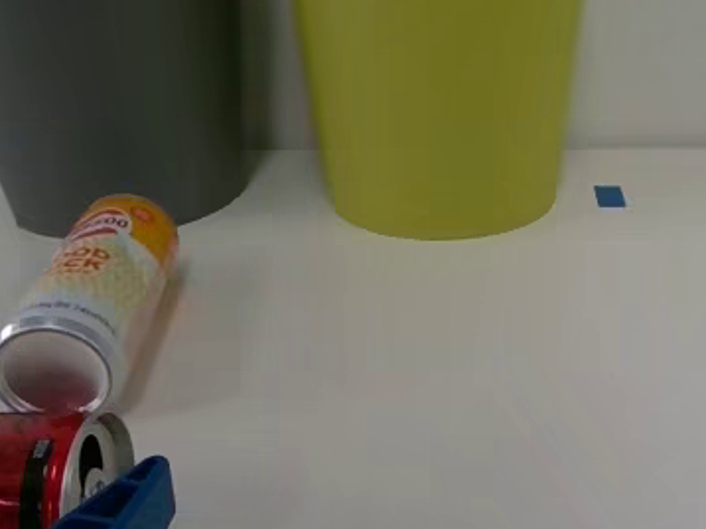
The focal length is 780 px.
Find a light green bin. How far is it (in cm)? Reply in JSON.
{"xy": [436, 4], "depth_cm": 40.4}
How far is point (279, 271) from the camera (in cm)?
44.3
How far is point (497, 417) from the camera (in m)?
0.325
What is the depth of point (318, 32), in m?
0.440
